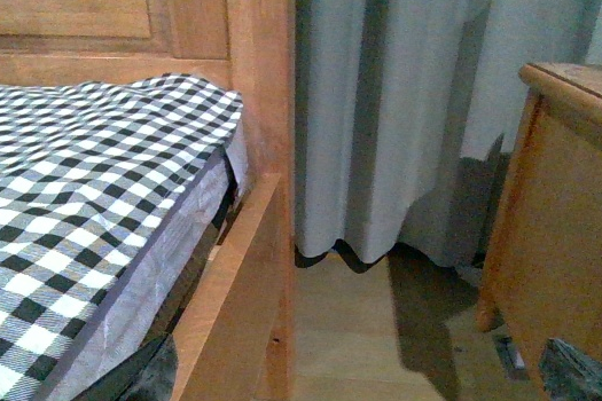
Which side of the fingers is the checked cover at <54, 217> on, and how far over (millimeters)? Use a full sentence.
The TCP must translate sideways to align with the checked cover at <54, 217>, by 142 mm to the left.
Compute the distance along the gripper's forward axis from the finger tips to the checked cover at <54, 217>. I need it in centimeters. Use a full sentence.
Ignoring sideways offset, the checked cover at <54, 217> is ahead of the fingertips along the gripper's axis by 13.4 cm.
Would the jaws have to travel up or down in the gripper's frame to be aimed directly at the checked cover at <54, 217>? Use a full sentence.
In the gripper's own frame, pointing straight at the checked cover at <54, 217> requires the gripper to move down.
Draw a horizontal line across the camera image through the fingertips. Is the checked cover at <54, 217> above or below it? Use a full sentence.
In the camera image, the checked cover at <54, 217> is above the fingertips.
